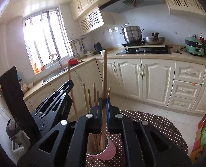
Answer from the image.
farther from camera (the floor at <151, 109> vs point <163, 53>) - The floor at <151, 109>
the floor at <151, 109>–point <93, 88> distance - 104.9 centimetres
camera-to-point <93, 88> distance - 146.2 centimetres
point <166, 89>-point <60, 16> closer to camera - Point <166, 89>
shallower of point <130, 98> and point <61, 100> - Point <61, 100>
depth reading for point <108, 65> - 126.0 centimetres
d(point <61, 100>, point <163, 53>) - 97.2 centimetres
